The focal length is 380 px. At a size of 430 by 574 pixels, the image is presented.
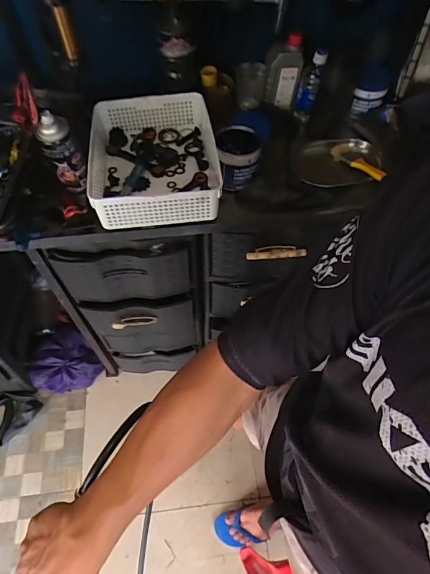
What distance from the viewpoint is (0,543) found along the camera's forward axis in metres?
1.213

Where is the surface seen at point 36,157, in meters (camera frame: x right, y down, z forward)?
(-0.394, -0.286, 0.830)

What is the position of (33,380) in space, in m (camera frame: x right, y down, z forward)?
(-0.655, 0.338, 1.362)

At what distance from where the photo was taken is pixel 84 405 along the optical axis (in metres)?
1.434

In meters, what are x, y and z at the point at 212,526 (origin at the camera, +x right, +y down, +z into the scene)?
(-0.007, 0.790, 1.244)

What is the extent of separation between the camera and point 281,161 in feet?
2.848

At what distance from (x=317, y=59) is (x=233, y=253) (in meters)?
0.465

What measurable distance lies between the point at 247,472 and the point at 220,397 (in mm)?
1089

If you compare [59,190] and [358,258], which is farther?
[59,190]

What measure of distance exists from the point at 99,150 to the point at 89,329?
549 millimetres

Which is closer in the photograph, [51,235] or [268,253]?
[51,235]

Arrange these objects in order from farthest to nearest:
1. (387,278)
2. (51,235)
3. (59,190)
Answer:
(59,190) > (51,235) > (387,278)

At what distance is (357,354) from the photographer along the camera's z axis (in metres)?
0.311

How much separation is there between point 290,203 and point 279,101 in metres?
0.314

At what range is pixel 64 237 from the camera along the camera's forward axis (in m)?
0.744

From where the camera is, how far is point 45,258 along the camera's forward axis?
82.7 cm

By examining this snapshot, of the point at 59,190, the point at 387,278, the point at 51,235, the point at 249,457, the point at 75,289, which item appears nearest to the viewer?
the point at 387,278

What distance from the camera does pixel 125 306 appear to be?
0.981 meters

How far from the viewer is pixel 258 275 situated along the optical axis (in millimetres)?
972

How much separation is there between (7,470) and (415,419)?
148.7 centimetres

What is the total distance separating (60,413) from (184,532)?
24.11 inches

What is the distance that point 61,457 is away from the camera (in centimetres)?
134.2
